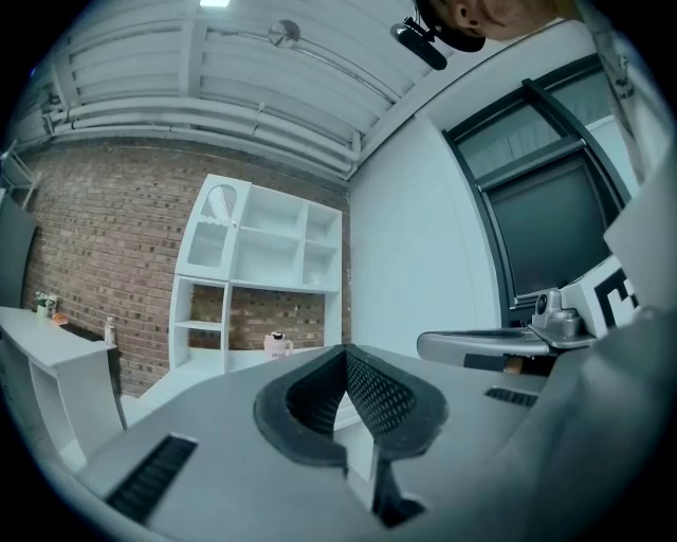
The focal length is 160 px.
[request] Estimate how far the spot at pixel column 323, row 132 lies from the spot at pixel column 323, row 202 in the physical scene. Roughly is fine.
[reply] The estimated distance from the spot at pixel column 323, row 132 to the spot at pixel column 323, row 202 is 0.8 metres.
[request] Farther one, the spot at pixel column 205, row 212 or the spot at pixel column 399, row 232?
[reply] As for the spot at pixel column 205, row 212 and the spot at pixel column 399, row 232, the farther away is the spot at pixel column 399, row 232.
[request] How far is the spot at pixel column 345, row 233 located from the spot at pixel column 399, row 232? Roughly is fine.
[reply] The real-world distance between the spot at pixel column 345, row 233 and the spot at pixel column 399, row 232 is approximately 0.6 metres.
